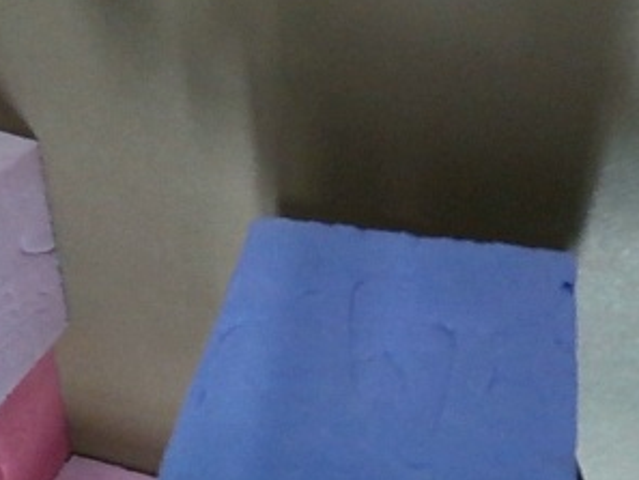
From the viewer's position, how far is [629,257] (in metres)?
0.163

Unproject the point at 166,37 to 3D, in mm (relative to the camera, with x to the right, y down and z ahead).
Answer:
(-29, -40, 166)

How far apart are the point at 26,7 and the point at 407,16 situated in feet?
0.256

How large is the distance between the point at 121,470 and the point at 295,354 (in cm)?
15.4

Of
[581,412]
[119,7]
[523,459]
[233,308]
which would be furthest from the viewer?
[581,412]

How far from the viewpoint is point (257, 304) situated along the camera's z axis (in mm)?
141

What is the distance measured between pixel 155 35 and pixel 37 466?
144mm

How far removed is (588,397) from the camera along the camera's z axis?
0.627 feet

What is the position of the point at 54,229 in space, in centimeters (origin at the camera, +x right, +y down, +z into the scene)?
(-6.3, -0.3, 21.2)

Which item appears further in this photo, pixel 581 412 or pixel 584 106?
pixel 581 412

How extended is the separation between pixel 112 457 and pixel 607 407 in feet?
0.501

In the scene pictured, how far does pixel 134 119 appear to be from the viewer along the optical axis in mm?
182

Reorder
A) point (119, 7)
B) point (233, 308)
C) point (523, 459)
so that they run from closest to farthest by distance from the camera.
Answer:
1. point (523, 459)
2. point (233, 308)
3. point (119, 7)

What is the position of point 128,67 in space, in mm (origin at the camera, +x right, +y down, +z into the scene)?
(-38, -35, 174)

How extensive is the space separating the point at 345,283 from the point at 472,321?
2.3 centimetres

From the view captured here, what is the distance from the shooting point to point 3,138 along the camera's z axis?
0.195 meters

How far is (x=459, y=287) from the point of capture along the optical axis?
140 millimetres

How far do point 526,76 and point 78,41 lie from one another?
0.090m

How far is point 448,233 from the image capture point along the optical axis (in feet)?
0.572

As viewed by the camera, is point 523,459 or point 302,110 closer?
point 523,459

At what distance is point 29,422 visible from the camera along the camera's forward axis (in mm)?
241

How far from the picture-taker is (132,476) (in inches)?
10.44

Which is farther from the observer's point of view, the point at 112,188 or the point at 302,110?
the point at 112,188
